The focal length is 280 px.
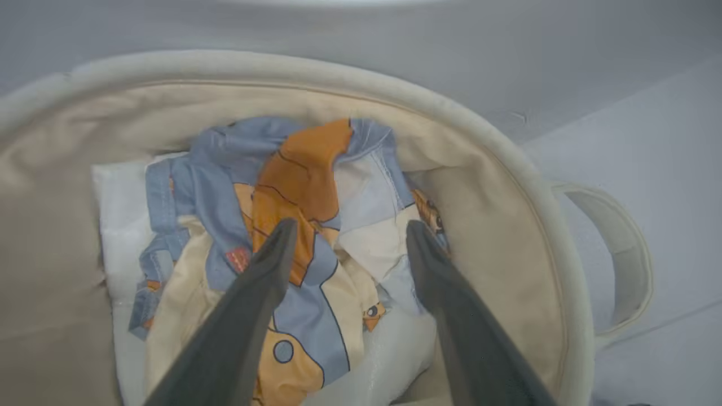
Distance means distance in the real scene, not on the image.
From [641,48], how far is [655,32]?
0.049 ft

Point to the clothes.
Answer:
(298,170)

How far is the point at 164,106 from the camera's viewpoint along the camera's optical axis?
0.13 metres

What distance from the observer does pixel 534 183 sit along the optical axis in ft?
0.42

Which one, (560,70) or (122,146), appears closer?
(122,146)

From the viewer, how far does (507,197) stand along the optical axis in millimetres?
141

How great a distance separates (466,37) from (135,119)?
164 millimetres

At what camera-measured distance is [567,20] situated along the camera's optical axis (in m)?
0.13

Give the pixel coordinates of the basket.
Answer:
(450, 113)

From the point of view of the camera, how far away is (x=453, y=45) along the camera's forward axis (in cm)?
13.8

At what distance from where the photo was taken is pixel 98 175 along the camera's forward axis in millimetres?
143

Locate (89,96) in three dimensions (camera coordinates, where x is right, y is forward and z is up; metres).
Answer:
(-0.115, 0.112, 0.043)

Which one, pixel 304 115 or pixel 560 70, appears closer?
pixel 304 115

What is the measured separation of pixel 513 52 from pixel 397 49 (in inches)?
2.72

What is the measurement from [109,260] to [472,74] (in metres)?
0.24

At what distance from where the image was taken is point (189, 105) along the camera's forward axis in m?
0.13

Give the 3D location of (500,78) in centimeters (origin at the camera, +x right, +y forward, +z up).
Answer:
(9.1, 17.6, 7.6)

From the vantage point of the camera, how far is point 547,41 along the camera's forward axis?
5.69 inches
